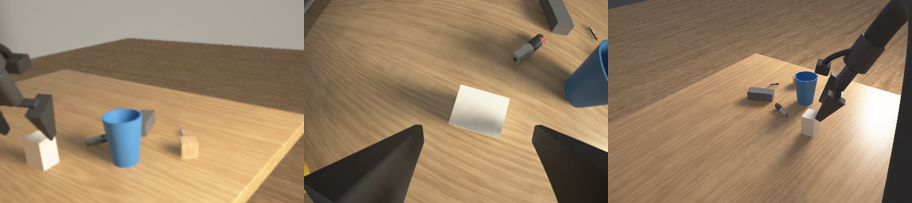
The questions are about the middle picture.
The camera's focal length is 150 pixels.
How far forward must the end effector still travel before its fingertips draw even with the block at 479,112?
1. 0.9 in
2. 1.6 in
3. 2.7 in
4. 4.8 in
1
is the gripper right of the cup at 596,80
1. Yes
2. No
2
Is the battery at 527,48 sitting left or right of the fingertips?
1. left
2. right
2
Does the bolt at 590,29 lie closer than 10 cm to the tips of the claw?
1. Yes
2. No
2
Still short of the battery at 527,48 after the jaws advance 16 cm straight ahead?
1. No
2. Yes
1
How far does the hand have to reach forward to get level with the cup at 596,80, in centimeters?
1.4 cm
